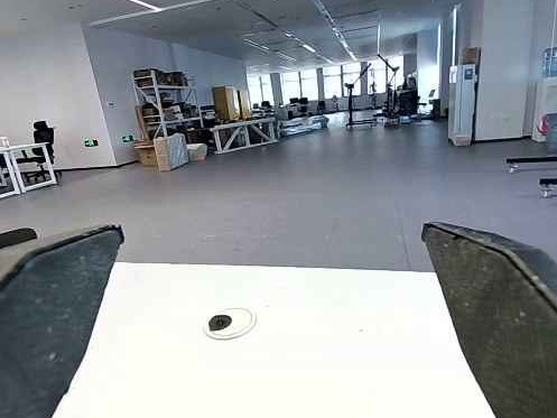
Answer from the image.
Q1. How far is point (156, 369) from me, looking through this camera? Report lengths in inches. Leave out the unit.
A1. 12.7

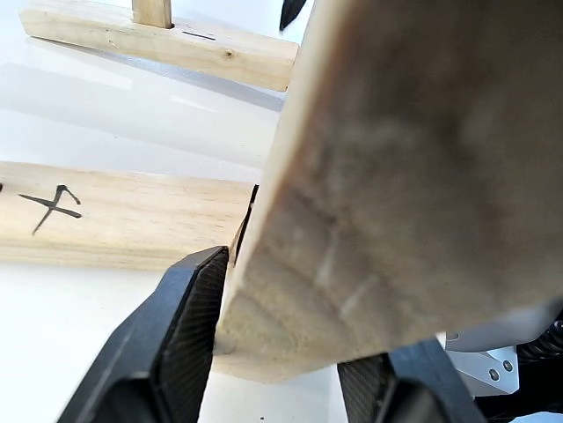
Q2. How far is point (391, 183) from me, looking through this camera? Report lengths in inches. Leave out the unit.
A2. 1.7

